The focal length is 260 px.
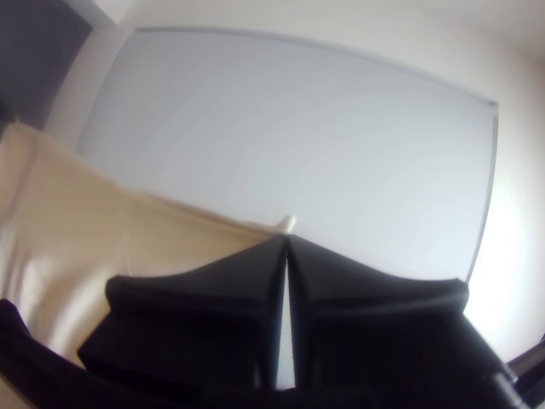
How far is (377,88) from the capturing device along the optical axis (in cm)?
81.1

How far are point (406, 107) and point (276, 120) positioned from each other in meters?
0.47

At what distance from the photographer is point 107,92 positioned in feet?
3.33

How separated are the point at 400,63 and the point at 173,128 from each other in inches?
36.55

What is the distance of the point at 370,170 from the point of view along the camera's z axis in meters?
0.80

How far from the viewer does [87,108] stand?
1.04m

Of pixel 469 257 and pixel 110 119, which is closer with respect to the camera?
pixel 469 257

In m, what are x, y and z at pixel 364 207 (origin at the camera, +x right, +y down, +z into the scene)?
(0.291, 0.015, 0.791)

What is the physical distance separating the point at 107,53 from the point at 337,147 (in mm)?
1338

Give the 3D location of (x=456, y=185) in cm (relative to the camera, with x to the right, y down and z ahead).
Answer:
(63.5, -4.7, 74.0)

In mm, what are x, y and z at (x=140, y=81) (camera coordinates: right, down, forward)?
(-615, -537, 978)

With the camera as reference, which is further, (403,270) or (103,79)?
(103,79)

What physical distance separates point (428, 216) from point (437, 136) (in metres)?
0.29

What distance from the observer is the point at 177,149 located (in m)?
0.91

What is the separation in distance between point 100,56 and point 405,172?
5.395 feet

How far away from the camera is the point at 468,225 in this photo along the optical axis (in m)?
0.72

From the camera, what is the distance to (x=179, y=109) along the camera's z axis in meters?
0.92

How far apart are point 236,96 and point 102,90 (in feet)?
2.54

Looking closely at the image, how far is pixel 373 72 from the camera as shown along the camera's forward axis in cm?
81.8

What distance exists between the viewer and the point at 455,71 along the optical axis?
0.77 m

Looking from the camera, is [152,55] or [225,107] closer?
[225,107]
